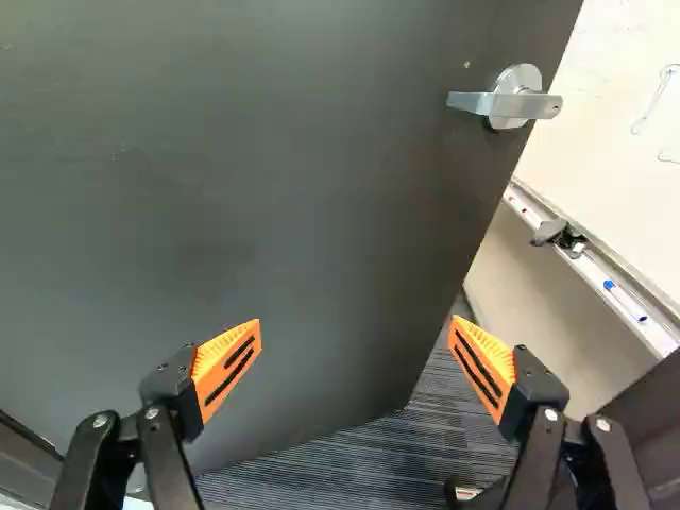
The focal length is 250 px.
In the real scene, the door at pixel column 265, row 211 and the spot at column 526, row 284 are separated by 115.9 cm, point to point.
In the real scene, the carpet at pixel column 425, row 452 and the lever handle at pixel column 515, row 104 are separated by 101.3 cm, point to point.
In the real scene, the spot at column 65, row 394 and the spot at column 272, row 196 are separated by 52.5 cm, point to point.
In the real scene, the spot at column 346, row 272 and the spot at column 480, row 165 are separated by 28.8 cm, point to point.
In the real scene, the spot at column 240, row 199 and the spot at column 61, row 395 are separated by 50.2 cm, point to point.
